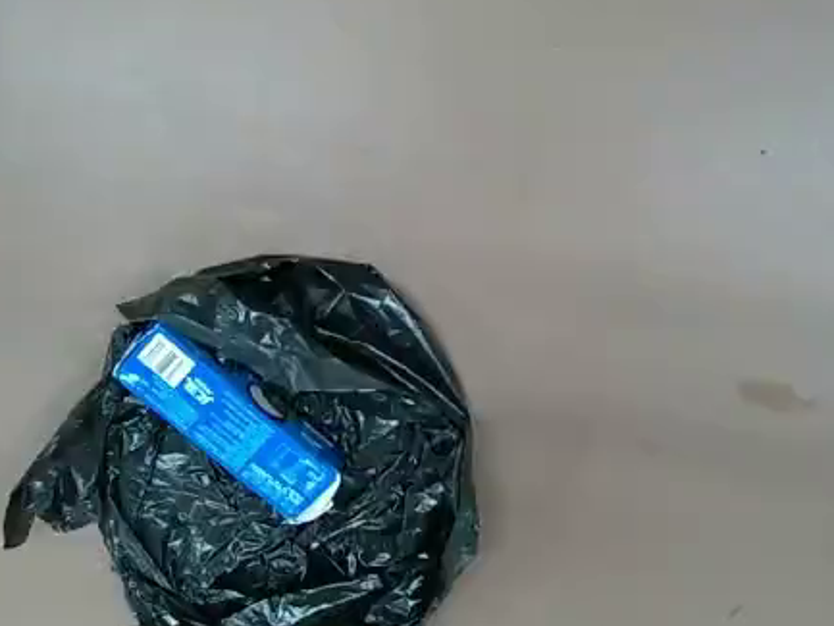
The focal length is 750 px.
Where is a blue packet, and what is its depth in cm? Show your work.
Location: (282, 461)
Edges: (135, 340), (332, 501)
Apparent size = sqrt((332 - 135)**2 + (501 - 340)**2) = 254 px
True size ~ 18.7 cm
Distance = focal length * true size / apparent size = 750 * 18.7 / 254 = 55.2 cm
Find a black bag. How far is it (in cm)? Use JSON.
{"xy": [309, 611], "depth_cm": 63.3}
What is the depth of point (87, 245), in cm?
57.6
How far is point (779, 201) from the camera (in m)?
0.564
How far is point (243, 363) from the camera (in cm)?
53.0
